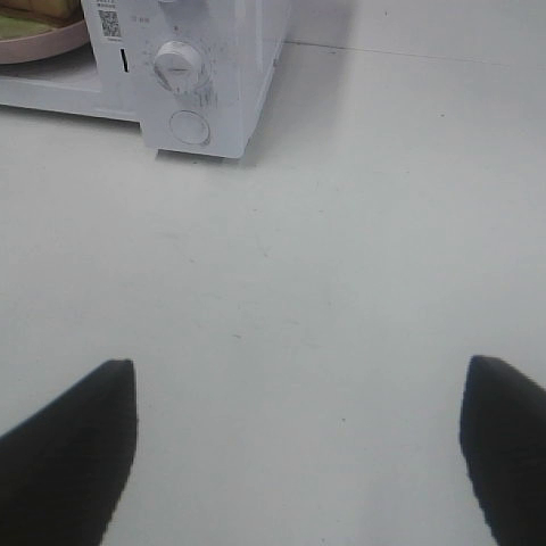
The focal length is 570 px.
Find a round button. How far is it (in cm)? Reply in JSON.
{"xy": [190, 127], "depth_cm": 50.1}
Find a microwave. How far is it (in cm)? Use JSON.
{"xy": [180, 67], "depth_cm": 44.0}
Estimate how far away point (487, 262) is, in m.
0.471
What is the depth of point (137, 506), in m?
0.337
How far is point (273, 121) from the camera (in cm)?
58.7
